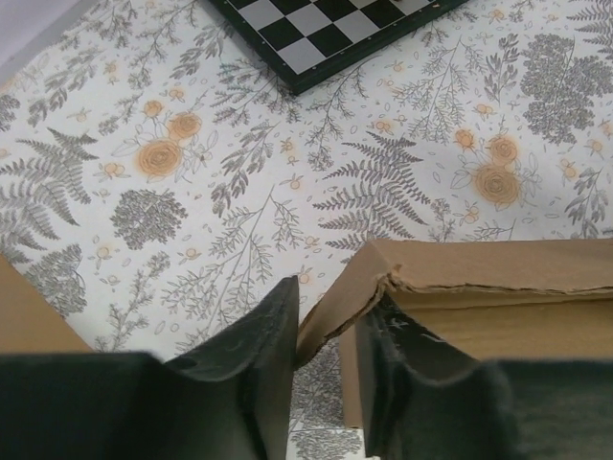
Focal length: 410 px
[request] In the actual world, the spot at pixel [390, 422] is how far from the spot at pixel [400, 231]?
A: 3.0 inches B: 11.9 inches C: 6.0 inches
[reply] B
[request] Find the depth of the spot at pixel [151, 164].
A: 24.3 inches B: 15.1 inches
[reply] B
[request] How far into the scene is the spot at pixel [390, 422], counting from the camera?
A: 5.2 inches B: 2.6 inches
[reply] B
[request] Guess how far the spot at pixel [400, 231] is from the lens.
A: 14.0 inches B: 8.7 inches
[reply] A
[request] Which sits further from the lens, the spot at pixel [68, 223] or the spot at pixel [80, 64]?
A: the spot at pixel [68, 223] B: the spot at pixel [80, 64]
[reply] B
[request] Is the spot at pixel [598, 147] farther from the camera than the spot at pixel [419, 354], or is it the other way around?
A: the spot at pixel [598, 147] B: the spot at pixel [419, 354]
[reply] A
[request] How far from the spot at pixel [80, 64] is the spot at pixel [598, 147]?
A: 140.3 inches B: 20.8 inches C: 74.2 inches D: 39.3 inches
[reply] B
